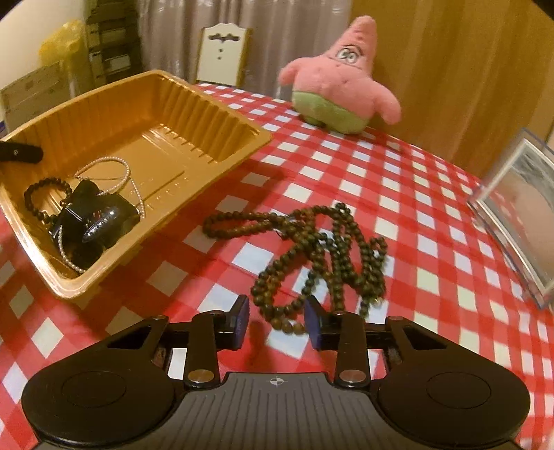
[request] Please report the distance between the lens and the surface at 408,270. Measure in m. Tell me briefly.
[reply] The distance between the lens and the surface at 408,270 is 0.236 meters.
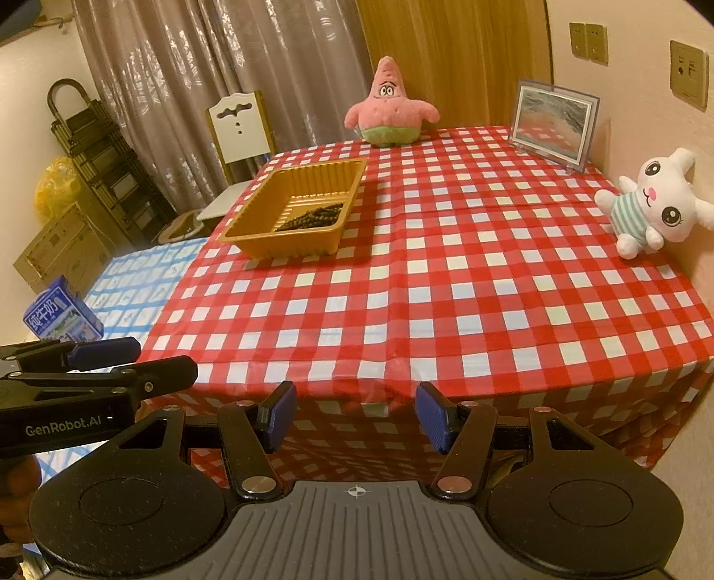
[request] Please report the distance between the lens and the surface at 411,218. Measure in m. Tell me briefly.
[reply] The distance between the lens and the surface at 411,218 is 0.545 meters.
